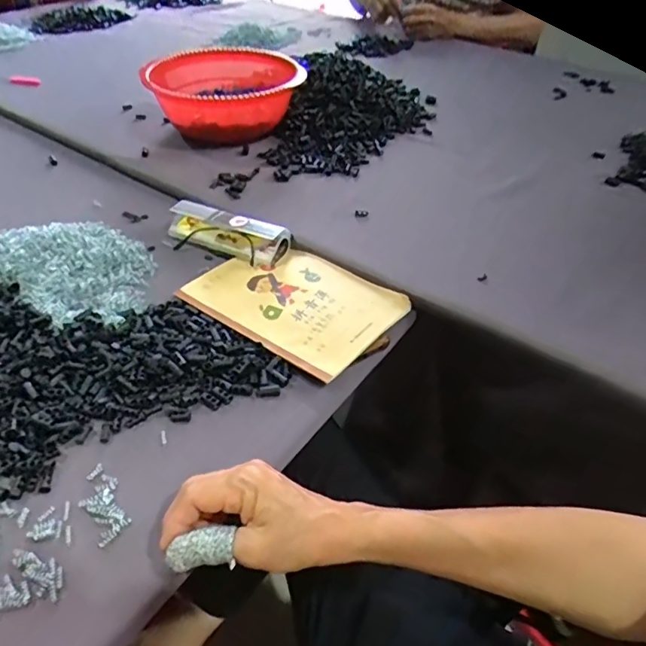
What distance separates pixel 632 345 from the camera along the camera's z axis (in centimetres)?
104.4

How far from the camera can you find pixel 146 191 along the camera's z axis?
744 mm

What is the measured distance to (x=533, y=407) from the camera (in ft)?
1.792

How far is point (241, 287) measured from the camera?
0.579 meters

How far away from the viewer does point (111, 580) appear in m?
0.362

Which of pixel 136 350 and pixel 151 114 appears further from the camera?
pixel 151 114

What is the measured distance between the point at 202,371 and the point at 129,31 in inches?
47.41

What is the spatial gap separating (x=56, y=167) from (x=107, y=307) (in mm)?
381

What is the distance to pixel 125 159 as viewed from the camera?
0.804m

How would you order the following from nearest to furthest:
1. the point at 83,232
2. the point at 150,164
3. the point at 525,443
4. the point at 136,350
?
1. the point at 136,350
2. the point at 83,232
3. the point at 525,443
4. the point at 150,164

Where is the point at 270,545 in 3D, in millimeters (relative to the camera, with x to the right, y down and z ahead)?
(-33, 141, 335)

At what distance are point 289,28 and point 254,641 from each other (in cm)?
138.3

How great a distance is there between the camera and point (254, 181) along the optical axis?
2.398 feet

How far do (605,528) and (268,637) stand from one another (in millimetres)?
683

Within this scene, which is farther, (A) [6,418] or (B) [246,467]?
(A) [6,418]

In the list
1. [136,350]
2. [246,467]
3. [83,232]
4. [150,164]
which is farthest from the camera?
[150,164]

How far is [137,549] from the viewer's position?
0.375m

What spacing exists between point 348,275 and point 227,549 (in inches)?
13.27

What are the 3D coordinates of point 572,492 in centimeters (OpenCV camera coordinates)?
(29.2, 19.9, 61.8)

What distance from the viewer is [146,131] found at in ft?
2.857

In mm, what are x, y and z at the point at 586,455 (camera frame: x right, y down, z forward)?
(283, 142, 566)

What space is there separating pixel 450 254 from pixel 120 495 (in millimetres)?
815

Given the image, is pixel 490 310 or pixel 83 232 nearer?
pixel 83 232
